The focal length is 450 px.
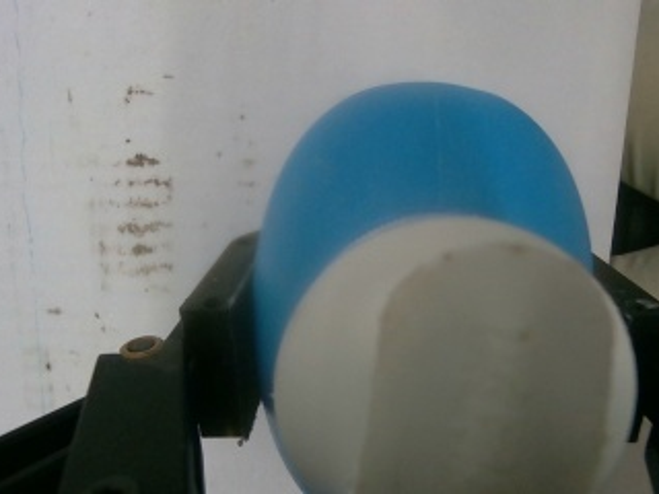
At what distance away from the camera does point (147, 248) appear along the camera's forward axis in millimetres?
235

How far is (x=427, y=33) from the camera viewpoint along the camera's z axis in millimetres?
208

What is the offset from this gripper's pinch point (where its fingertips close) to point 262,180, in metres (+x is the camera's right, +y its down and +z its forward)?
(-0.050, -0.040, 0.113)

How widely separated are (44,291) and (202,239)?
0.301ft

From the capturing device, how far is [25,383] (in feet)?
0.829

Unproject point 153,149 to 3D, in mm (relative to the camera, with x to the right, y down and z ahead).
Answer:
(-88, -49, 227)

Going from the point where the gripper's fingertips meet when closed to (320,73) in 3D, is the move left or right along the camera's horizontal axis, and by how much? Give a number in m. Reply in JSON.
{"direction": "left", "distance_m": 0.021}

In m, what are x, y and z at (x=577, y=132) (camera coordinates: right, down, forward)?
(0.120, -0.055, 0.208)

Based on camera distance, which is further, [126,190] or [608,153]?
[126,190]

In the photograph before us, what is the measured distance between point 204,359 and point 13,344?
0.229 meters

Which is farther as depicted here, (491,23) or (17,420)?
(17,420)

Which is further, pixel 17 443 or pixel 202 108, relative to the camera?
pixel 202 108

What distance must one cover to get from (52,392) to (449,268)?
0.266 metres

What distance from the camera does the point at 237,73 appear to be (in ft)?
0.715

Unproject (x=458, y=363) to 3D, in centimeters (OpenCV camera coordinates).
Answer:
(1.7, 1.6, 5.9)

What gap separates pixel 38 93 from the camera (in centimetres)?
22.9

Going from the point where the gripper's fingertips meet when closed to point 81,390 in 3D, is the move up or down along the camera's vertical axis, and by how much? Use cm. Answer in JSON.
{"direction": "down", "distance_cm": 7.2}

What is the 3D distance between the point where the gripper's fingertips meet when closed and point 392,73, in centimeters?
13.5

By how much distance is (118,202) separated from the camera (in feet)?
0.764

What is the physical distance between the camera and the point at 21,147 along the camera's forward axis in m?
0.233

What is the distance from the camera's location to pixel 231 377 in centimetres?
7.9

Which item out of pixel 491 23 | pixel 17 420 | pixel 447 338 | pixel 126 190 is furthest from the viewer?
pixel 17 420

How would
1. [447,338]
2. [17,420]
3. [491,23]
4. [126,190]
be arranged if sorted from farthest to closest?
[17,420] > [126,190] > [491,23] > [447,338]

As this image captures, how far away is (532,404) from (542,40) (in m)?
0.201

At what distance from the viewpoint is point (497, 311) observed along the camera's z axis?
0.059 meters

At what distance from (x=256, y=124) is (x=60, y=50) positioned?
103 mm

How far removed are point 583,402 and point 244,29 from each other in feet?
0.700
